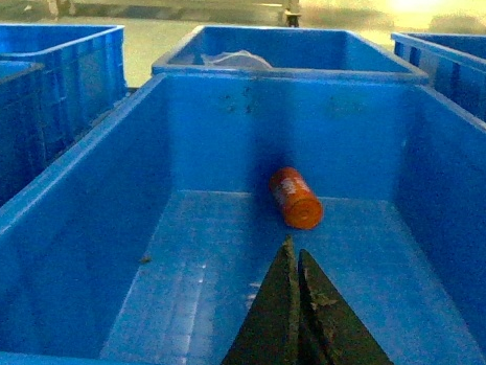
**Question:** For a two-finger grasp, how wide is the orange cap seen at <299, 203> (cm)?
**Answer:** 4.1 cm

